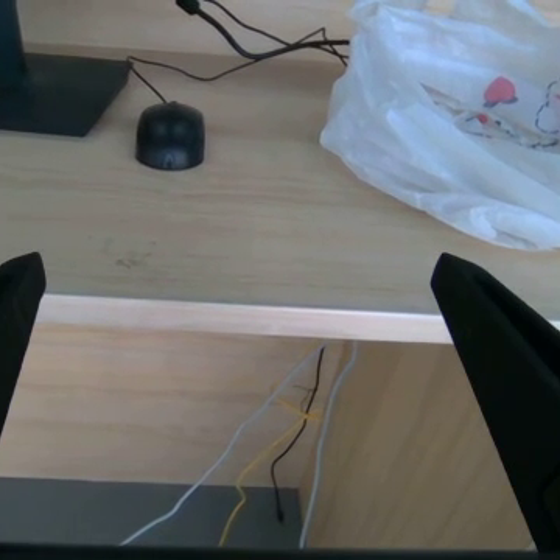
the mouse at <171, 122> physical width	4.6 cm
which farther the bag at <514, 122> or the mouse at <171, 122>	the bag
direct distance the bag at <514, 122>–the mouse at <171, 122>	30.8 cm
